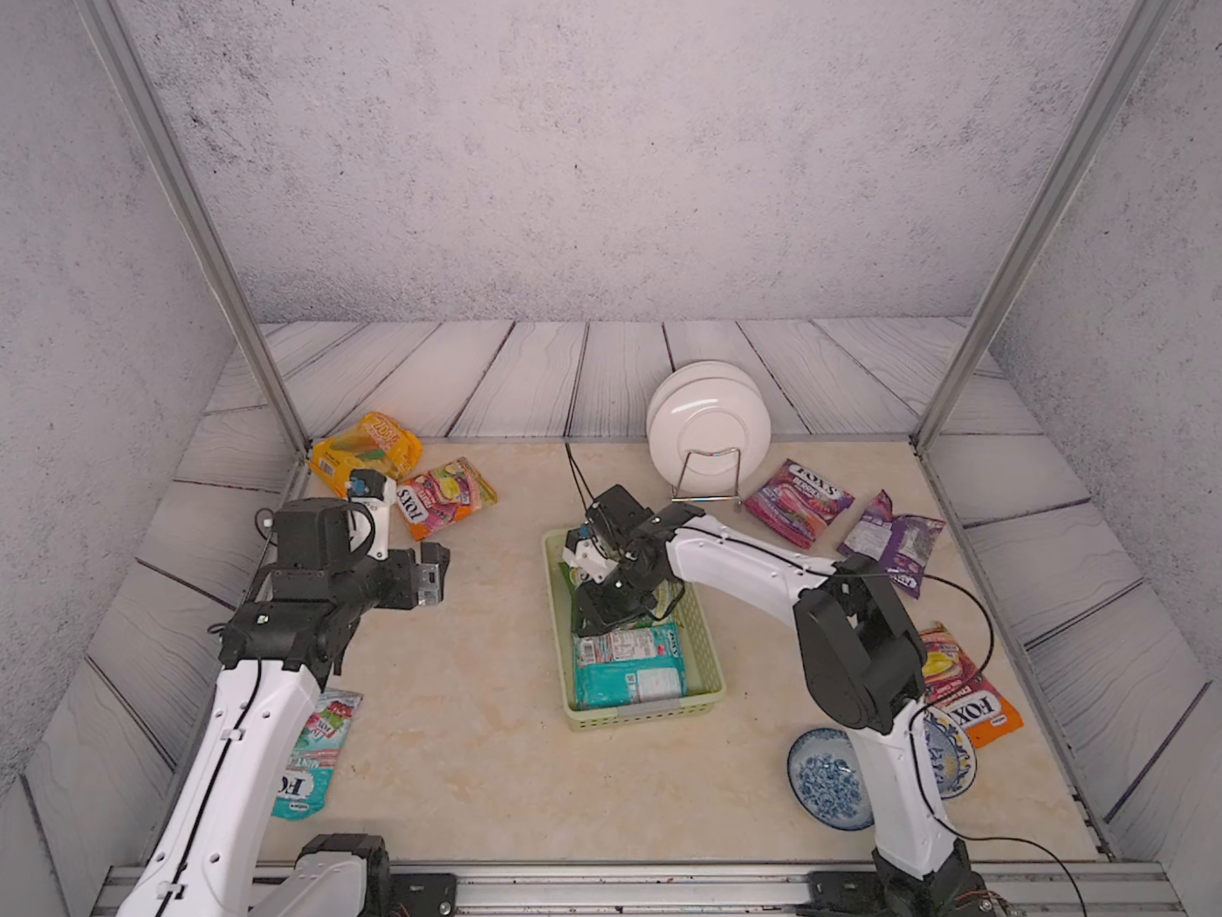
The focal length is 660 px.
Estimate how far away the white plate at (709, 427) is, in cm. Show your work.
Real span ≈ 19.9 cm
Edge pixels: (647, 427), (771, 427)
Span in pixels = 771 - 647 = 124 px
Depth = focal length · real span / span in pixels = 660 · 19.9 / 124 = 105.9 cm
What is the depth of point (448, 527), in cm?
109.9
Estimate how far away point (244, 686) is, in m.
0.48
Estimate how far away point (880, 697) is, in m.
0.55
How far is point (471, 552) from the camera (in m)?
1.09
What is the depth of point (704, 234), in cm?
96.6
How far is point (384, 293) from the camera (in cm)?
103.8
